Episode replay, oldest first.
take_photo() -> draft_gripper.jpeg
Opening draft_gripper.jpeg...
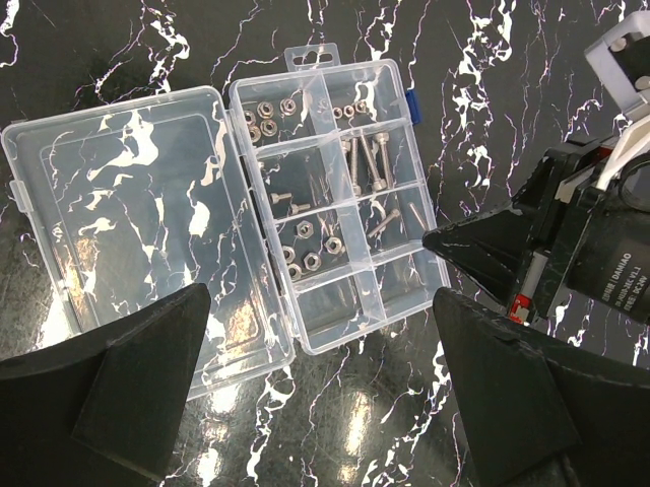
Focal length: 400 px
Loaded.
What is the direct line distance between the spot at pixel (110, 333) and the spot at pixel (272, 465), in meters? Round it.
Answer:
0.27
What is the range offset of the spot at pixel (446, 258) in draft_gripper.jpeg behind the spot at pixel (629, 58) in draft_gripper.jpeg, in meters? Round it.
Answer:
0.12
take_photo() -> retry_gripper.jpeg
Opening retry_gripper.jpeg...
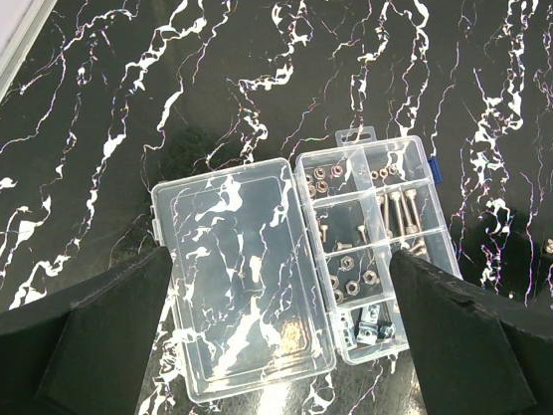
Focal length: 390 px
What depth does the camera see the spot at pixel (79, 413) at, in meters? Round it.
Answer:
0.08
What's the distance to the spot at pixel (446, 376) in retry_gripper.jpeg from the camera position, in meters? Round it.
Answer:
0.10
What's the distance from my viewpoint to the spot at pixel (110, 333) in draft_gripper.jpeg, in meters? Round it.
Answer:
0.09
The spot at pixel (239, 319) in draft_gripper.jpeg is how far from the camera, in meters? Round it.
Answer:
0.30
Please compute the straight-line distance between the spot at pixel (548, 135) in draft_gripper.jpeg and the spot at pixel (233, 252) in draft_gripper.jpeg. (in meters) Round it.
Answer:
0.35
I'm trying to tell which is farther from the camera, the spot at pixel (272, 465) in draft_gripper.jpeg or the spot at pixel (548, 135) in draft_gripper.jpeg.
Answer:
spot at pixel (548, 135) in draft_gripper.jpeg
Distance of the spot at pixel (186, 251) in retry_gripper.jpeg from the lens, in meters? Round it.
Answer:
0.37
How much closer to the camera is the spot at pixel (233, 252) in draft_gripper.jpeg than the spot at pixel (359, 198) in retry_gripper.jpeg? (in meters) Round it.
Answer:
0.10
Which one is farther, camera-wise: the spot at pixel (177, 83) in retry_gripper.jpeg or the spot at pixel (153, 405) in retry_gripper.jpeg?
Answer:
spot at pixel (177, 83) in retry_gripper.jpeg
